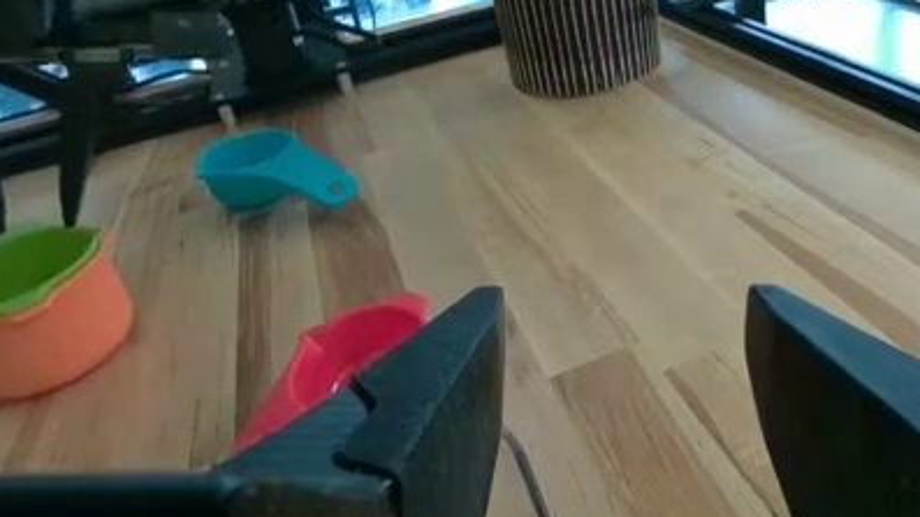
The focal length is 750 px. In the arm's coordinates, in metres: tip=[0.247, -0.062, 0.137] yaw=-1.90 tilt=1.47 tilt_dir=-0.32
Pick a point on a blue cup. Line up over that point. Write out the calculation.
Blue cup: at (258, 165)
Spot straight below the gripper: below the image
Gap right in the image ≈ -0.229 m
Gap up in the image ≈ 0.358 m
Image right, in the arm's axes = (cos(yaw), sin(yaw)) = (cos(-1.90), sin(-1.90)) = (-0.323, -0.946)
Image up, in the arm's axes = (-sin(yaw), cos(yaw)) = (0.946, -0.323)
Move = gap right × image right + gap up × image up = -0.229 × (-0.323, -0.946) + 0.358 × (0.946, -0.323) = (0.413, 0.101) m
New position = tip + move = (0.247, -0.062) + (0.413, 0.101) = (0.660, 0.039) m
Distance to move = √(0.413² + 0.101²) = 0.425 m
Lined up to begin with (within 0.02 m)? 0.425 ≥ 0.02, so no
